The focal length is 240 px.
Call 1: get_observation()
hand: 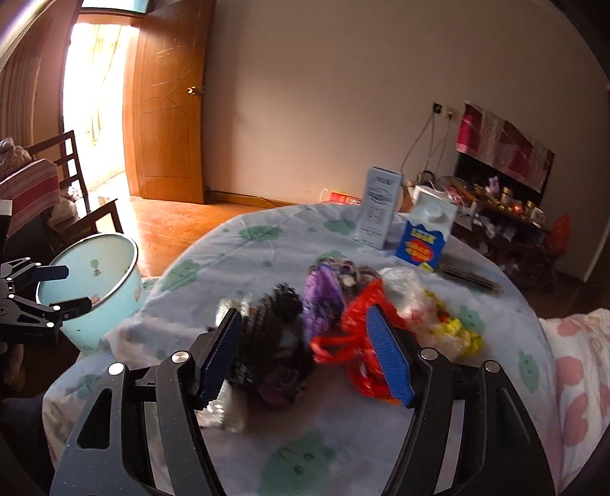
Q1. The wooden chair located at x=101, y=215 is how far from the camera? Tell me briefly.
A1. The camera is 811 millimeters from the wooden chair located at x=101, y=215.

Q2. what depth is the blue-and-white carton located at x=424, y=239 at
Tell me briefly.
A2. 332 millimeters.

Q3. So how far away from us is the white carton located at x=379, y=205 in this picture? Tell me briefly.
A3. 354 millimeters or so.

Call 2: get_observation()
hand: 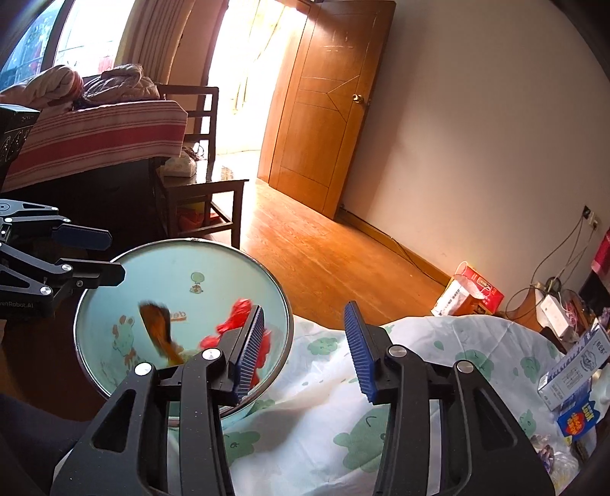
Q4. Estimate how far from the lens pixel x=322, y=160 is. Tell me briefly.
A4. Its depth is about 1753 millimeters.

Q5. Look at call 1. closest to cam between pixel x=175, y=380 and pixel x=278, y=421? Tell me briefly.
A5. It looks like pixel x=175, y=380 is nearer.

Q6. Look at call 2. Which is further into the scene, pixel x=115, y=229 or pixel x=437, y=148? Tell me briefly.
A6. I'd go with pixel x=437, y=148.

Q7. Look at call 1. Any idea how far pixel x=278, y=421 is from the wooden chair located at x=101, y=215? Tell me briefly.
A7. I get 1184 millimeters.

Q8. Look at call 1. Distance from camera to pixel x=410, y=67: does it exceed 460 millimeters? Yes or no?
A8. yes

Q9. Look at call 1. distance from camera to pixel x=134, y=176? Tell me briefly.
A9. Around 1822 millimeters.

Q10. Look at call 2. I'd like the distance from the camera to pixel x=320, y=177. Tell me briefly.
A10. The camera is 1813 millimeters from pixel x=320, y=177.

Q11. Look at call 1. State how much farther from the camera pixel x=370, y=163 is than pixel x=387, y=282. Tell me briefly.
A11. Roughly 1290 millimeters.

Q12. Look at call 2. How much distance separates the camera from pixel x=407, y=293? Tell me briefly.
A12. 1294 millimeters or so.

